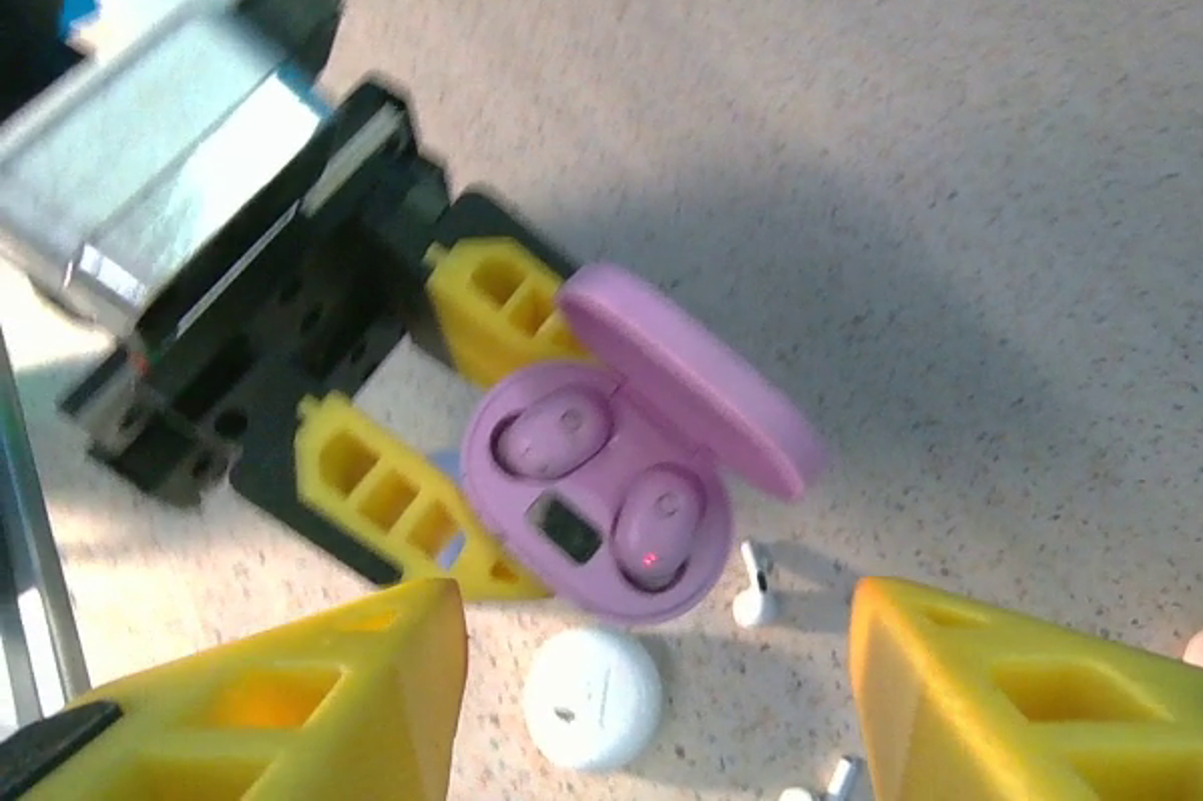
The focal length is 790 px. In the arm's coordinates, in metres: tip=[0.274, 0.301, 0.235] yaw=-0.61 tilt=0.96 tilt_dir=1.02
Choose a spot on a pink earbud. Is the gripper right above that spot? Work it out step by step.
Pink earbud: pixel (657, 518)
Spot straight below the gripper: (701, 713)
Gap right in the picture ≈ -0.003 m
Gap up in the picture ≈ 0.026 m
Picture right, in the arm's axes = (cos(yaw), sin(yaw)) = (cos(-0.61), sin(-0.61)) = (0.820, -0.573)
Picture up, in the arm's axes = (-sin(yaw), cos(yaw)) = (0.573, 0.820)
Move = gap right × picture right + gap up × picture up = -0.003 × (0.820, -0.573) + 0.026 × (0.573, 0.820) = (0.012, 0.023) m
Target = tip + move = (0.274, 0.301) + (0.012, 0.023) = (0.286, 0.324) m
Length of the move = √(0.012² + 0.023²) = 0.026 m
Lined up (within 0.02 m)? 0.026 ≥ 0.02, so no
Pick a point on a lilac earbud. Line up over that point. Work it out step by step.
Lilac earbud: pixel (559, 430)
Spot straight below the gripper: (701, 713)
Gap right in the picture ≈ -0.021 m
Gap up in the picture ≈ 0.041 m
Picture right, in the arm's axes = (cos(yaw), sin(yaw)) = (cos(-0.61), sin(-0.61)) = (0.820, -0.573)
Picture up, in the arm's axes = (-sin(yaw), cos(yaw)) = (0.573, 0.820)
Move = gap right × picture right + gap up × picture up = -0.021 × (0.820, -0.573) + 0.041 × (0.573, 0.820) = (0.006, 0.046) m
Target = tip + move = (0.274, 0.301) + (0.006, 0.046) = (0.280, 0.347) m
Length of the move = √(0.006² + 0.046²) = 0.046 m
Lined up already (within 0.02 m)? 0.046 ≥ 0.02, so no
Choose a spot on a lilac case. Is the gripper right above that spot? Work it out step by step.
Lilac case: pixel (693, 408)
Spot straight below the gripper: (701, 713)
Gap right in the picture ≈ 0.004 m
Gap up in the picture ≈ 0.041 m
Picture right, in the arm's axes = (cos(yaw), sin(yaw)) = (cos(-0.61), sin(-0.61)) = (0.820, -0.573)
Picture up, in the arm's axes = (-sin(yaw), cos(yaw)) = (0.573, 0.820)
Move = gap right × picture right + gap up × picture up = 0.004 × (0.820, -0.573) + 0.041 × (0.573, 0.820) = (0.027, 0.031) m
Target = tip + move = (0.274, 0.301) + (0.027, 0.031) = (0.301, 0.332) m
Length of the move = √(0.027² + 0.031²) = 0.041 m
Lined up (within 0.02 m)? 0.041 ≥ 0.02, so no
